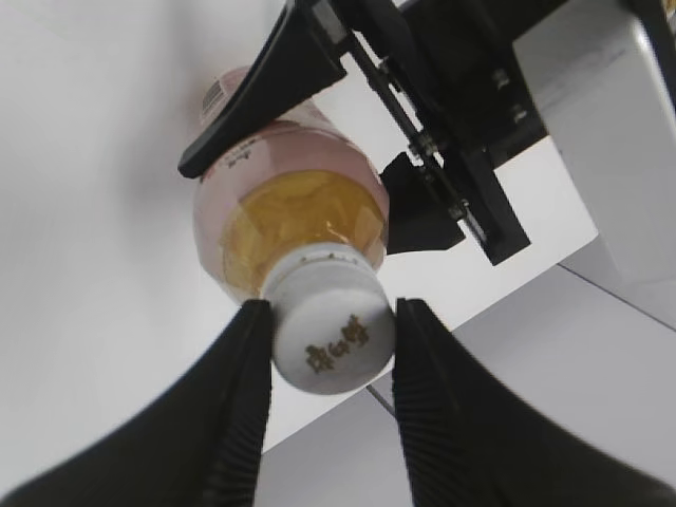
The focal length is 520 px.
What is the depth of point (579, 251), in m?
0.77
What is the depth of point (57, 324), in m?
0.31
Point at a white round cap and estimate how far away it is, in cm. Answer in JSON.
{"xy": [334, 335], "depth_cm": 11.2}
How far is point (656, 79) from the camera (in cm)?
10.5
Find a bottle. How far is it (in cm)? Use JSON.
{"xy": [292, 205], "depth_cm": 14.0}
